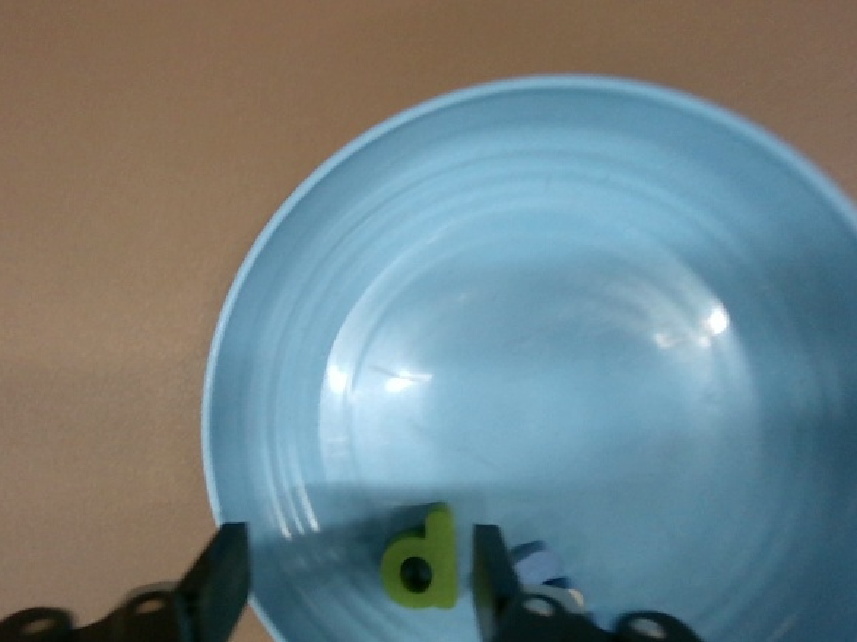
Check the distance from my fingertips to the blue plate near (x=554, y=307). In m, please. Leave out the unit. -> 0.100
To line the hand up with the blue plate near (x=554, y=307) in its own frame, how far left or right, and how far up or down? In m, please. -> right: 0.061 and up: 0.076
